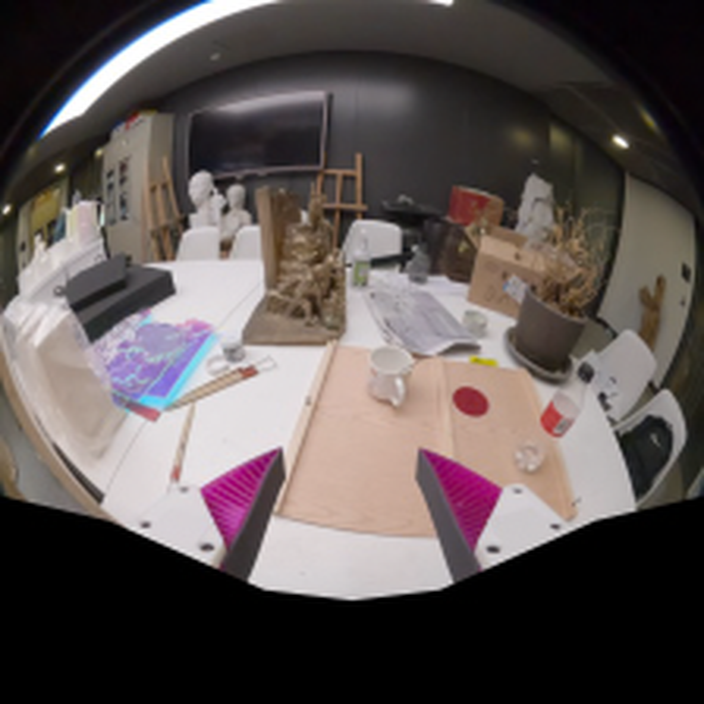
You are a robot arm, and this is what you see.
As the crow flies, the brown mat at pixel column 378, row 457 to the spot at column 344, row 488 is 8.7 cm.
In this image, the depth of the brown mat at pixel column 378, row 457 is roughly 45.6 cm.
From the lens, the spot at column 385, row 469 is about 43.5 cm away.
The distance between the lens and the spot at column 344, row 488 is 40.2 cm.
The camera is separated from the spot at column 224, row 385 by 56.0 cm.
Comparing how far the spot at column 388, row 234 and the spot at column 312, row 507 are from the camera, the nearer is the spot at column 312, row 507.
